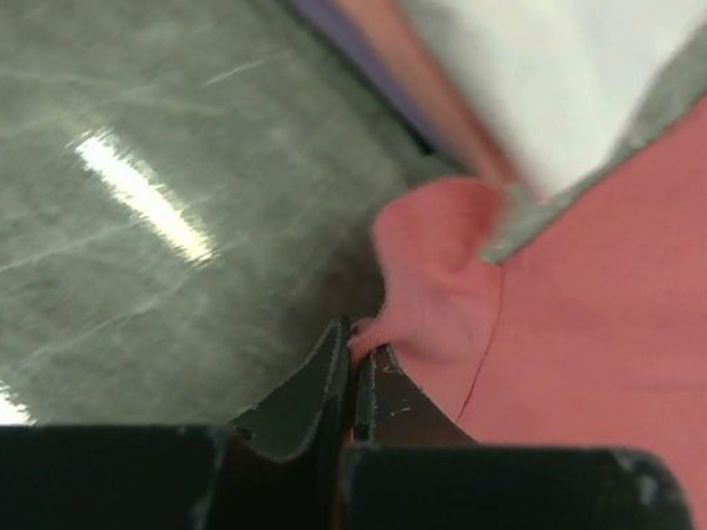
the spot at pixel (163, 79) camera distance: 250 mm
the spot at pixel (645, 34) to the spot at pixel (163, 79) dist: 212 mm
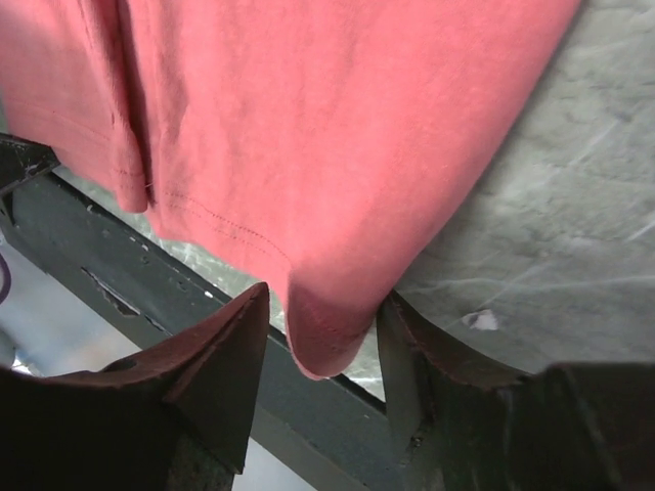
the shirt located at (308, 123) camera distance: 126 mm
the shirt located at (308, 123) to the spot at pixel (514, 279) dist: 78 mm
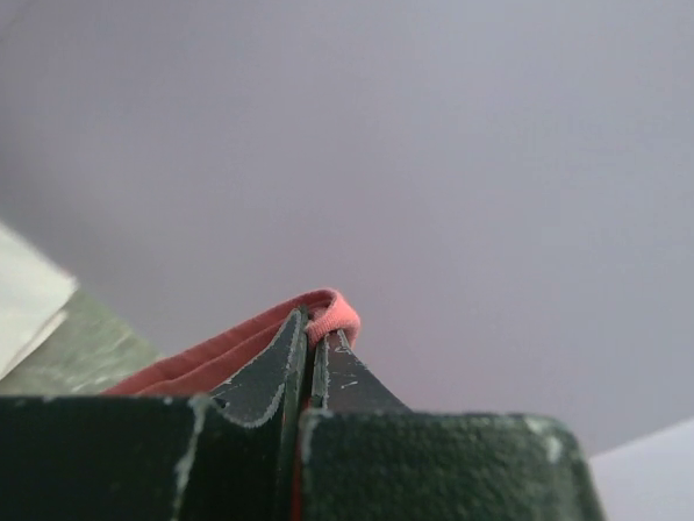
the spot at pixel (634, 188) camera distance: 655 mm
the shirt located at (328, 314) to the spot at pixel (644, 209) dist: 700 mm
